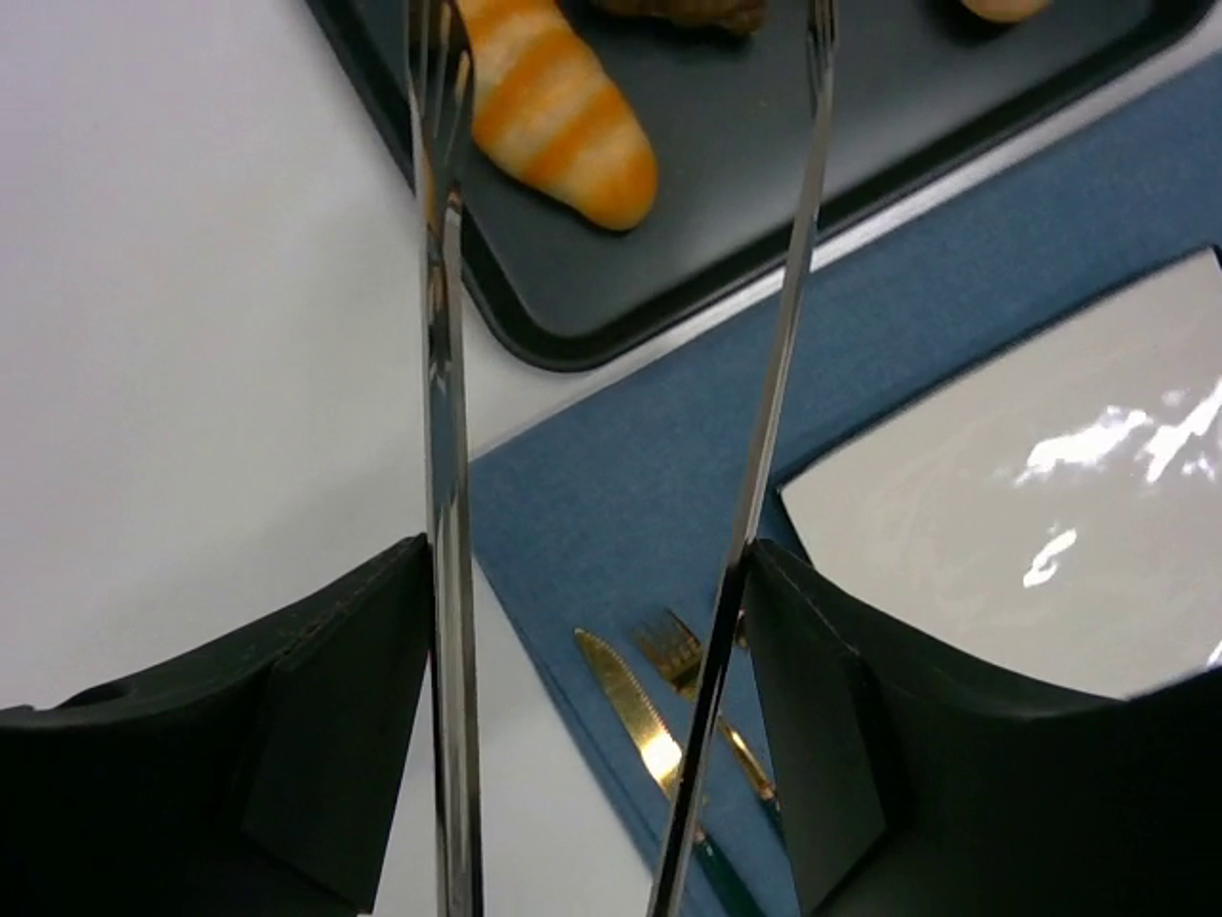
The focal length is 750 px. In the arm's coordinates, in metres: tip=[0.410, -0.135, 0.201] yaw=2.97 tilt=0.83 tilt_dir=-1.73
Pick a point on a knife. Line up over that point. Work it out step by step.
Knife: at (655, 744)
Going straight down, the gripper lands at: (608, 484)
Offset right in the picture ~ 0.021 m
Offset up in the picture ~ -0.123 m
Picture right, in the arm's axes = (cos(yaw), sin(yaw)) = (cos(2.97), sin(2.97)) = (-0.985, 0.171)
Picture up, in the arm's axes = (-sin(yaw), cos(yaw)) = (-0.171, -0.985)
Move = offset right * picture right + offset up * picture up = 0.021 * (-0.985, 0.171) + (-0.123) * (-0.171, -0.985) = (0.000, 0.125) m
New position = tip + move = (0.410, -0.135) + (0.000, 0.125) = (0.410, -0.010) m
Distance to move = sqrt(0.000**2 + 0.125**2) = 0.125 m
Already lined up (within 0.02 m)? 0.125 >= 0.02, so no
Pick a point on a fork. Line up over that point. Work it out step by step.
Fork: at (663, 639)
Going straight down, the gripper lands at: (608, 484)
Offset right in the picture ~ 0.025 m
Offset up in the picture ~ -0.073 m
Picture right, in the arm's axes = (cos(yaw), sin(yaw)) = (cos(2.97), sin(2.97)) = (-0.985, 0.171)
Picture up, in the arm's axes = (-sin(yaw), cos(yaw)) = (-0.171, -0.985)
Move = offset right * picture right + offset up * picture up = 0.025 * (-0.985, 0.171) + (-0.073) * (-0.171, -0.985) = (-0.012, 0.076) m
New position = tip + move = (0.410, -0.135) + (-0.012, 0.076) = (0.398, -0.059) m
Distance to move = sqrt((-0.012)**2 + 0.076**2) = 0.077 m
Already lined up (within 0.02 m)? 0.077 >= 0.02, so no
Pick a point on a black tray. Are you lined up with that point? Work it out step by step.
Black tray: at (936, 85)
Going straight down, the gripper lands at: (608, 484)
Offset right in the picture ~ 0.144 m
Offset up in the picture ~ 0.173 m
Picture right, in the arm's axes = (cos(yaw), sin(yaw)) = (cos(2.97), sin(2.97)) = (-0.985, 0.171)
Picture up, in the arm's axes = (-sin(yaw), cos(yaw)) = (-0.171, -0.985)
Move = offset right * picture right + offset up * picture up = 0.144 * (-0.985, 0.171) + 0.173 * (-0.171, -0.985) = (-0.171, -0.146) m
New position = tip + move = (0.410, -0.135) + (-0.171, -0.146) = (0.239, -0.281) m
Distance to move = sqrt((-0.171)**2 + (-0.146)**2) = 0.225 m
Lined up (within 0.02 m)? 0.225 >= 0.02, so no
